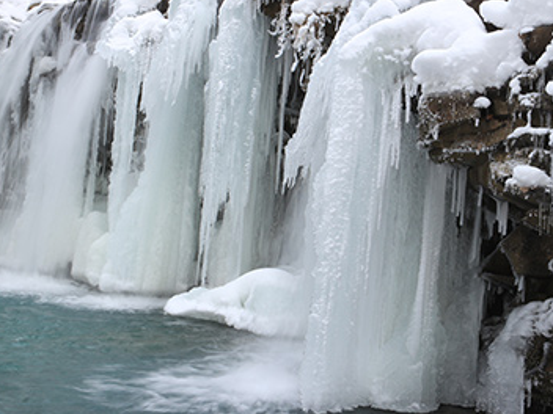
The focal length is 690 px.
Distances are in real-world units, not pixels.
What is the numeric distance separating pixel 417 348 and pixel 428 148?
152 cm

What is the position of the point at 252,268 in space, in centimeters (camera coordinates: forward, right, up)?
(902, -31, -80)

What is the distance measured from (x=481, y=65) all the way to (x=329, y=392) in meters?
2.42

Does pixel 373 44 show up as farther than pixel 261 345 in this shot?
No

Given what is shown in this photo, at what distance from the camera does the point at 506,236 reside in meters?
5.15

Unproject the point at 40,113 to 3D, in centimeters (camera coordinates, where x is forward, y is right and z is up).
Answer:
(1098, -376, 149)

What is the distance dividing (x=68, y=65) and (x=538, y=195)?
8712 mm

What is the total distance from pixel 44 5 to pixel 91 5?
5.16 feet

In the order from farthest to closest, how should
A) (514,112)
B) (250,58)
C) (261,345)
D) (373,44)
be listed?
1. (250,58)
2. (261,345)
3. (373,44)
4. (514,112)

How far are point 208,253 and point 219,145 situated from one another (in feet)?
4.82

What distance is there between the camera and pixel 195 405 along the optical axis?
485 cm

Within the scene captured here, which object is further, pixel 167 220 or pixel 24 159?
pixel 24 159

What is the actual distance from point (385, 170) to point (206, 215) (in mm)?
4182

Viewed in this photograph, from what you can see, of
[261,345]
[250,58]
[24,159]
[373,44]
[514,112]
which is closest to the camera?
[514,112]

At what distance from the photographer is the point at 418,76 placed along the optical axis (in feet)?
13.8

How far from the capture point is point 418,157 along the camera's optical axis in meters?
4.97

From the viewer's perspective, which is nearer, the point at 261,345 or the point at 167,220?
the point at 261,345

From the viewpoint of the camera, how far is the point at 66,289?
30.8 feet

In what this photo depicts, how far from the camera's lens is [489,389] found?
5.09 metres

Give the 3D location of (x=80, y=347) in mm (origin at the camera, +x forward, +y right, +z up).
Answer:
(6275, -1742, -1248)

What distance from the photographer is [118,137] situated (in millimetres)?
9610

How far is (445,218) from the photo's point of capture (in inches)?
207

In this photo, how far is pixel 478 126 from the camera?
4090 mm
